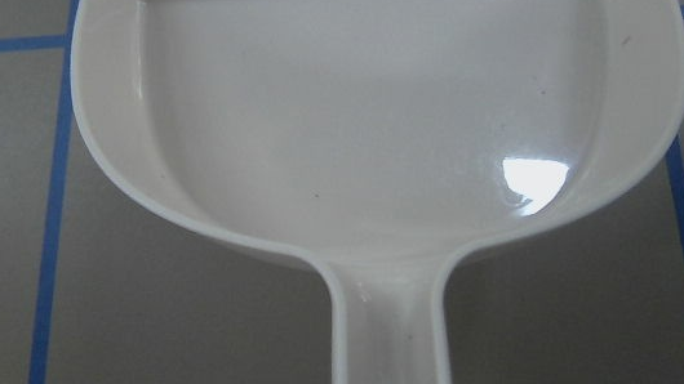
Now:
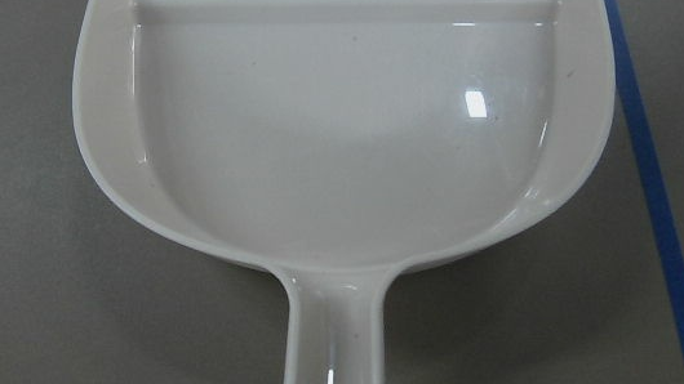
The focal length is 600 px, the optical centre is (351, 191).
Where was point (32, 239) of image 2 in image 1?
[228, 270]
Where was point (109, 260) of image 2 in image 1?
[284, 288]
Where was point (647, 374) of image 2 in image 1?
out of view
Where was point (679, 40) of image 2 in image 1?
out of view
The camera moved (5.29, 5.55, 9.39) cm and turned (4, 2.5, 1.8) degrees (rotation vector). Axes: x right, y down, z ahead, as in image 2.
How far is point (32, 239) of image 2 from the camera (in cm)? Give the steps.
In image 1: (228, 270)
Lens distortion: small
With the camera's turn undone = (228, 270) rotated by (-4, -2.5, -1.8) degrees = (202, 318)
Parallax in x = 202 - 32 = 170 px
Pixels from centre = 202 - 351 = -149 px
Depth = (focal length * move right - pixels from centre * move ahead) / parallax = (600 * 5.29 - (-149) * 9.39) / 170 = (3174 - (-1399.11)) / 170 = 4573.11 / 170 = 26.9 cm
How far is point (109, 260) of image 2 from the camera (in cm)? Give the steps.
In image 1: (284, 288)
Lens distortion: small
With the camera's turn undone = (284, 288) rotated by (-4, -2.5, -1.8) degrees = (260, 335)
Parallax in x = 260 - 109 = 151 px
Pixels from centre = 260 - 351 = -91 px
Depth = (focal length * move right - pixels from centre * move ahead) / parallax = (600 * 5.29 - (-91) * 9.39) / 151 = (3174 - (-854.49)) / 151 = 4028.49 / 151 = 26.7 cm
